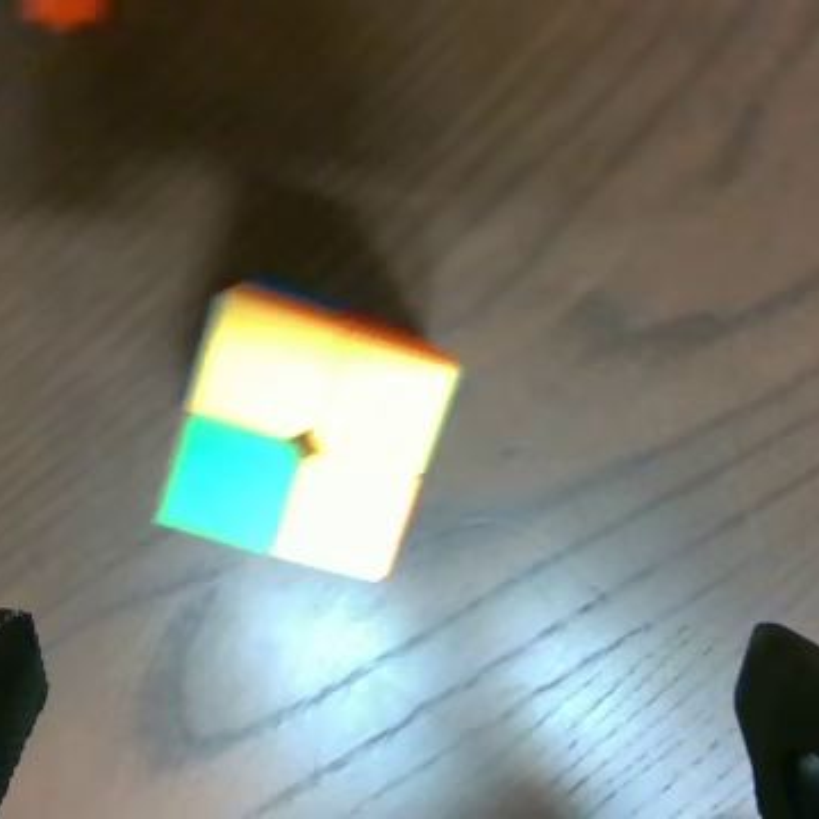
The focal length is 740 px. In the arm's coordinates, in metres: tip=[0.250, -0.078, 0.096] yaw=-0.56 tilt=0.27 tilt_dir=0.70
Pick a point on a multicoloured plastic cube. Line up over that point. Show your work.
Multicoloured plastic cube: pixel (319, 399)
Going straight down, the gripper lands at: (356, 522)
Gap right in the image ≈ -0.007 m
Gap up in the image ≈ 0.026 m
Image right, in the arm's axes = (cos(yaw), sin(yaw)) = (cos(-0.56), sin(-0.56)) = (0.847, -0.531)
Image up, in the arm's axes = (-sin(yaw), cos(yaw)) = (0.531, 0.847)
Move = gap right × image right + gap up × image up = -0.007 × (0.847, -0.531) + 0.026 × (0.531, 0.847) = (0.008, 0.026) m
New position = tip + move = (0.250, -0.078) + (0.008, 0.026) = (0.258, -0.052) m
Length of the move = √(0.008² + 0.026²) = 0.027 m
Lined up before the move (within 0.02 m)? 0.027 ≥ 0.02, so no
